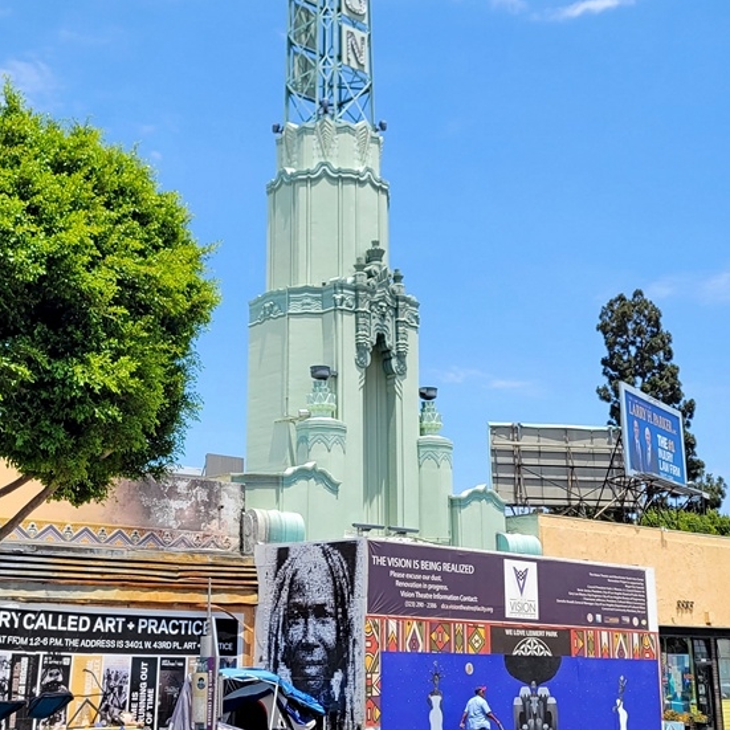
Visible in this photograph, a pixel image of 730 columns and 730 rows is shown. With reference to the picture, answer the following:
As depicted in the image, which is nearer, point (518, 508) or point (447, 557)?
point (447, 557)

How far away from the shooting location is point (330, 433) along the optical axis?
34949 millimetres

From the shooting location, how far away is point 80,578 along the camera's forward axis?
27586 mm

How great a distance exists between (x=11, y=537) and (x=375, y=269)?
1535 cm

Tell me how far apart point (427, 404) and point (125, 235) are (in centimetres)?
2297

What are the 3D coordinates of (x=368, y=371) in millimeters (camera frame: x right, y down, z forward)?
(122, 197, 38071)

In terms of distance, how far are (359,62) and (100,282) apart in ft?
88.5

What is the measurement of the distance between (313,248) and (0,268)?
23112 millimetres

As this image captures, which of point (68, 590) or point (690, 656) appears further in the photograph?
point (690, 656)

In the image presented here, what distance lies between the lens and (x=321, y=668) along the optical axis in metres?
26.9

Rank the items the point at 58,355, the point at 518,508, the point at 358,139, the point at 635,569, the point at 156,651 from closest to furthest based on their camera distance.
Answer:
the point at 58,355
the point at 156,651
the point at 635,569
the point at 358,139
the point at 518,508

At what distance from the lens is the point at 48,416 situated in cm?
1647

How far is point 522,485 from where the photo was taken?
2085 inches

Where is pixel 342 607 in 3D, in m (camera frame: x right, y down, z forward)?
(-0.51, 5.33, 26.71)

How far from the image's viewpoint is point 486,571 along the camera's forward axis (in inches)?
1149

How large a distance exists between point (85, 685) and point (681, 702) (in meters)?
22.4

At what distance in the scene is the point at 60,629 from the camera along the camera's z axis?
2472 cm

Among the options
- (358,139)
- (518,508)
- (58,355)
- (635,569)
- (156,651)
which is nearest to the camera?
(58,355)

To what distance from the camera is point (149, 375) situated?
693 inches

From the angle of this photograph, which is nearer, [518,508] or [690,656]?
[690,656]

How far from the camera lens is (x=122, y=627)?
25822 millimetres

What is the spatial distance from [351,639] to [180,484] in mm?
6656

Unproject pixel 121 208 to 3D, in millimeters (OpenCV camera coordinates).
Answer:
(-3785, -2425, 18254)
